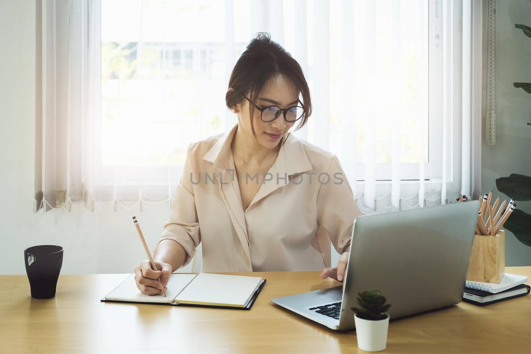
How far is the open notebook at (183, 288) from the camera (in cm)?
102.7
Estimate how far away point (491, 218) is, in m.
1.05
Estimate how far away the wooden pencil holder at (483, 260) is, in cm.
105.0
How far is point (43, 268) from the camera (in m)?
1.00
